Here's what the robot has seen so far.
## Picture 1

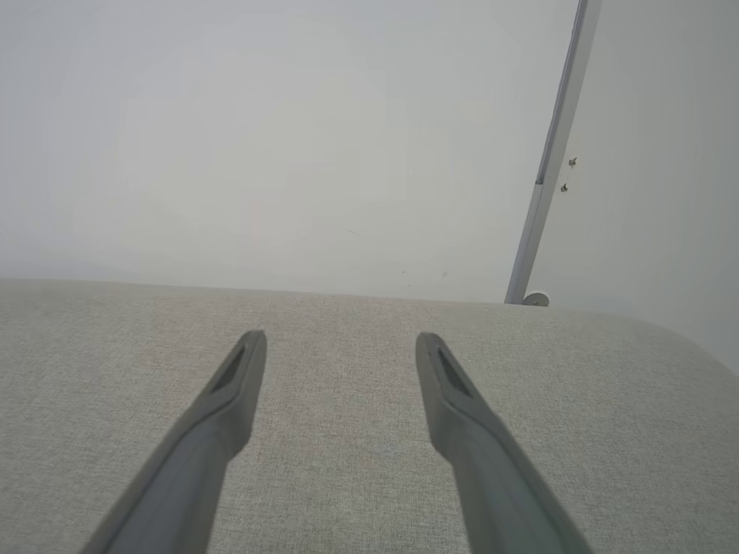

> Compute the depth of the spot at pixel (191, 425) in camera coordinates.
7.4 centimetres
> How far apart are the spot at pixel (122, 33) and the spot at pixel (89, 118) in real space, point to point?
12.7 centimetres
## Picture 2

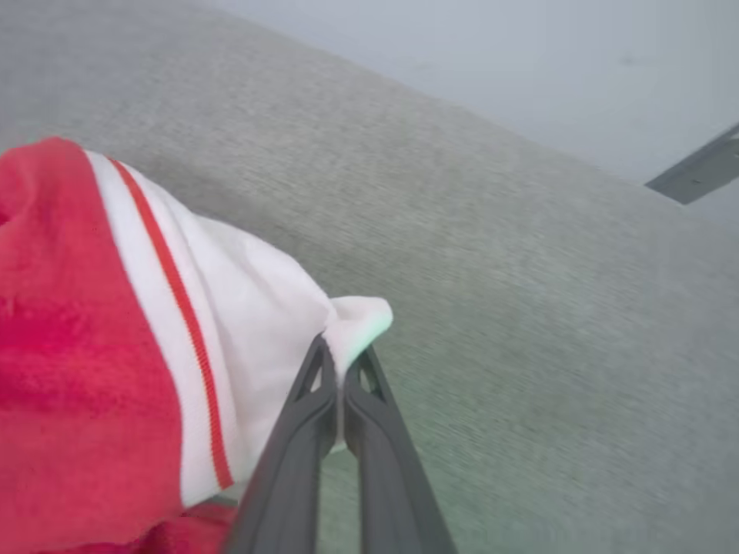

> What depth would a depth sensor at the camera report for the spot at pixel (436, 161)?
21.6 centimetres
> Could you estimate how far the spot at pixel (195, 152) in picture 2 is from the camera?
18.8 centimetres
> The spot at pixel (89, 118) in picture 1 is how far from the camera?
48.8 centimetres
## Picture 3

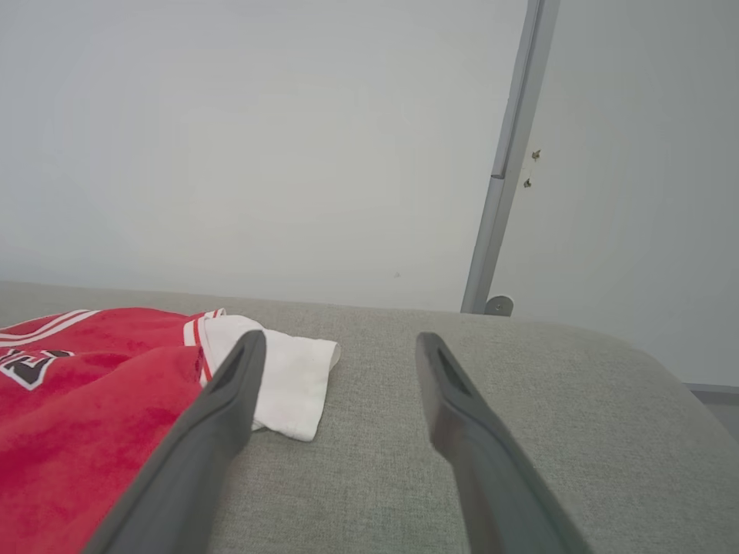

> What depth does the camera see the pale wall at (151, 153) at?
46.3 centimetres
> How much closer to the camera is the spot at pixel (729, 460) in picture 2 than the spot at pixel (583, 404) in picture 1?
9.9 centimetres
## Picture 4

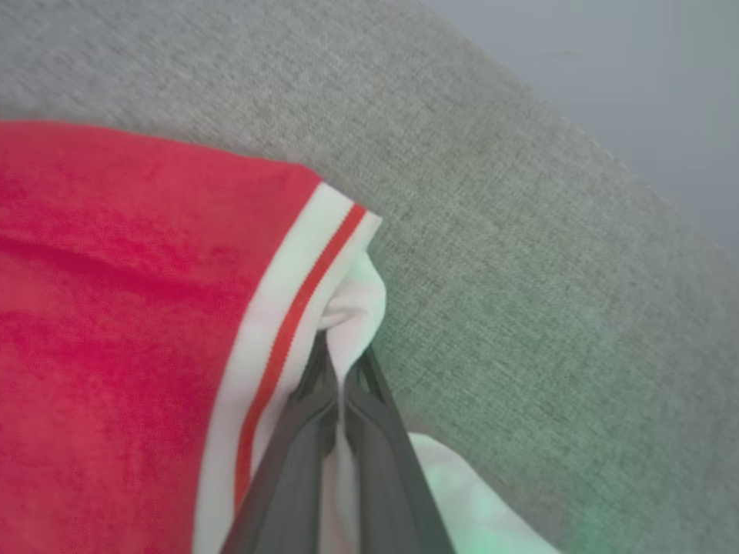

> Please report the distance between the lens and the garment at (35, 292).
8.8 centimetres
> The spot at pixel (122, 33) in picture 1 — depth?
43.9 centimetres
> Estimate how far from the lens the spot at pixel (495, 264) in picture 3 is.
58.4 centimetres
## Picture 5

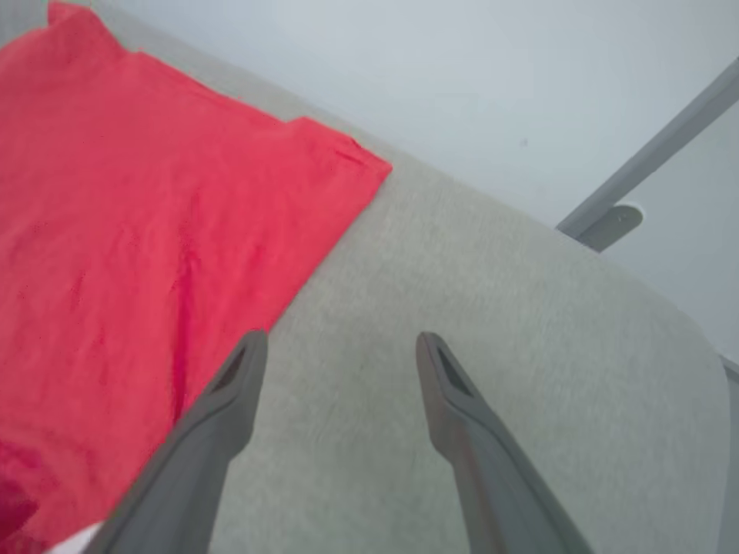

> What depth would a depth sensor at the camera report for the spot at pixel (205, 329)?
23.4 centimetres
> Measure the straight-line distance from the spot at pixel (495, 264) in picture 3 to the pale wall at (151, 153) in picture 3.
50.0 centimetres
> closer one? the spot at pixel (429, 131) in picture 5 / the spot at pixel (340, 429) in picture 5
The spot at pixel (340, 429) in picture 5
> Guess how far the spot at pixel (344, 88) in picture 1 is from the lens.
48.3 centimetres
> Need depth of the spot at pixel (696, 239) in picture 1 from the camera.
63.2 centimetres
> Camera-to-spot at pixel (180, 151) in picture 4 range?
9.8 centimetres
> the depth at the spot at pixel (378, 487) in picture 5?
22.4 centimetres
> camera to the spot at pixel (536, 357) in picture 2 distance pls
19.2 centimetres
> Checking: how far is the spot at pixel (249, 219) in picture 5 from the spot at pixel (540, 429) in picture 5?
24.8 centimetres
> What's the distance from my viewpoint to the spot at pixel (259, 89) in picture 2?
20.9 centimetres
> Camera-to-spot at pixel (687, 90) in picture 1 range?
53.5 centimetres
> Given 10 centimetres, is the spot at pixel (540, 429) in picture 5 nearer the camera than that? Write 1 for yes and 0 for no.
0
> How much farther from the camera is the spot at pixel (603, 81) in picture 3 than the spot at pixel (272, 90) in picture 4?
37.5 centimetres
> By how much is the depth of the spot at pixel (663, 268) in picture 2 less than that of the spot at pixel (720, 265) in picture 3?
37.9 centimetres
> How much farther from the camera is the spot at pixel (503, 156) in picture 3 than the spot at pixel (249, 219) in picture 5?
22.3 centimetres
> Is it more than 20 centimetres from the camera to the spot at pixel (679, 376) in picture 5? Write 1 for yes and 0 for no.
1
